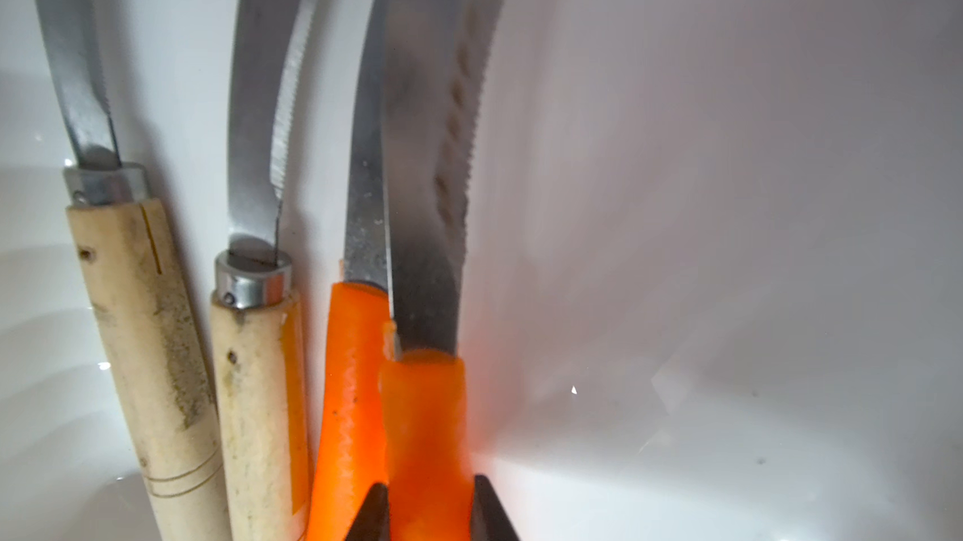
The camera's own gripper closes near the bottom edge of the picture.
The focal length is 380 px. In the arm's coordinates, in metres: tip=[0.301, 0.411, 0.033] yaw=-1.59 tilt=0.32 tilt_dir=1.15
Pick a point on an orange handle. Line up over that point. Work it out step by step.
Orange handle: at (423, 384)
Going straight down, the gripper lands at: (433, 504)
Offset right in the picture ≈ 0.000 m
Offset up in the picture ≈ 0.037 m
Picture right, in the arm's axes = (cos(yaw), sin(yaw)) = (cos(-1.59), sin(-1.59)) = (-0.019, -1.000)
Picture up, in the arm's axes = (-sin(yaw), cos(yaw)) = (1.000, -0.019)
Move = offset right × picture right + offset up × picture up = 0.000 × (-0.019, -1.000) + 0.037 × (1.000, -0.019) = (0.037, -0.001) m
Goal = tip + move = (0.301, 0.411) + (0.037, -0.001) = (0.338, 0.410) m
Distance to move = √(0.037² + (-0.001)²) = 0.037 m
Lined up before the move (within 0.02 m)? 0.037 ≥ 0.02, so no
